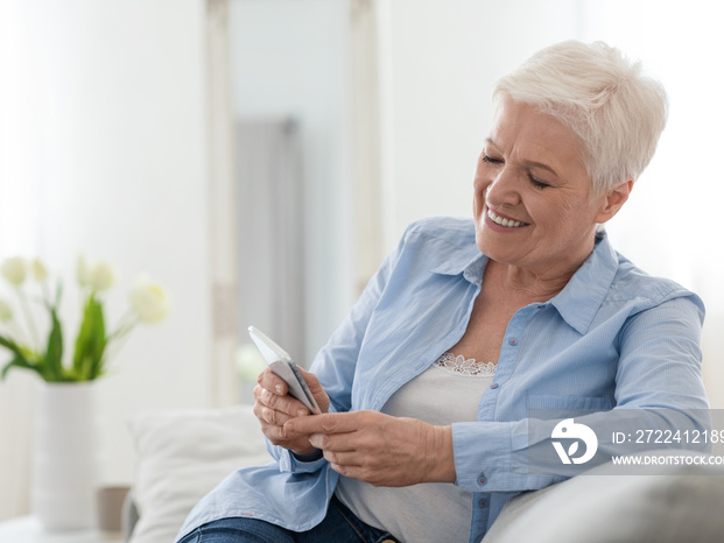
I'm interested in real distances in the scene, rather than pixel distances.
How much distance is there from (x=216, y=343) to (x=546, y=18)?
1987mm

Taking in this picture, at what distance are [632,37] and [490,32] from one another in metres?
0.64

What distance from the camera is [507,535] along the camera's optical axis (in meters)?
0.91

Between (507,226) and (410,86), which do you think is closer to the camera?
(507,226)

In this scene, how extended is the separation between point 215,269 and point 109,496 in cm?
157

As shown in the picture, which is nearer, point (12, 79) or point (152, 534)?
point (152, 534)

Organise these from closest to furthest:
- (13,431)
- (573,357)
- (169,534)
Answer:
(573,357) < (169,534) < (13,431)

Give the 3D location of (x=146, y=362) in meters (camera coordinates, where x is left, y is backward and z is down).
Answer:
(0.89, -3.18, 0.38)

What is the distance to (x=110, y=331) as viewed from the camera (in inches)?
119

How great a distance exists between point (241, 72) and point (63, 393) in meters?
1.83

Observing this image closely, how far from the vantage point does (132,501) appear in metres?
1.66

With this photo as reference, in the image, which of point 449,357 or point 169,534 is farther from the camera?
point 169,534

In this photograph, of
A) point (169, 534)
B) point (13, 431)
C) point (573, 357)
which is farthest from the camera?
point (13, 431)

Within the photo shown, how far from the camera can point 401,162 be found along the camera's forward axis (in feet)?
10.7

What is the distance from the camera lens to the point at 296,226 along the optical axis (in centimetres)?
342

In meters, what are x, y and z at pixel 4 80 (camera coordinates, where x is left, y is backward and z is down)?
(1.43, -3.08, -0.76)

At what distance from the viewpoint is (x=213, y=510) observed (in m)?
1.11

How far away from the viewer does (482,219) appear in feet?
4.03

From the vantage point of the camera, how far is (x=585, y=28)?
328 cm

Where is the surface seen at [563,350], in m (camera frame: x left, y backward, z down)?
(-0.28, -1.10, 0.11)

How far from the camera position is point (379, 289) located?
134cm

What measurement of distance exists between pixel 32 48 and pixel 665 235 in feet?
8.34

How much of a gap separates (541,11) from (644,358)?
8.76 feet
